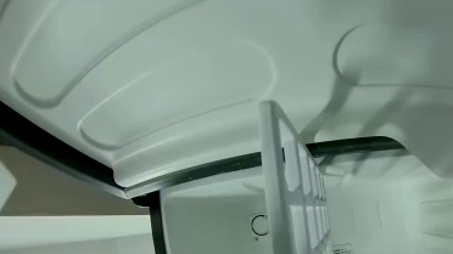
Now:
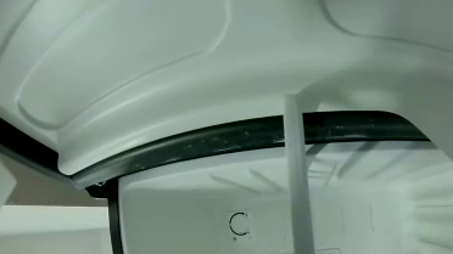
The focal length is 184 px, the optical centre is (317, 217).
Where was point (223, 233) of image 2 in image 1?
[246, 234]
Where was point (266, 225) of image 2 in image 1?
hidden
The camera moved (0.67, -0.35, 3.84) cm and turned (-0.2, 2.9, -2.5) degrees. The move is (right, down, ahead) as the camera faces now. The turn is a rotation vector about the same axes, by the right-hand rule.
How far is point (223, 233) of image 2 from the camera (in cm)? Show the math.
Same point in image 1: (246, 234)
Lens distortion: too large to triangulate
Depth by eye ≈ 33.9 cm
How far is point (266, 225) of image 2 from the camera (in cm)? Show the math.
Same point in image 1: hidden, so can't triangulate
Depth by eye ≈ 34.9 cm
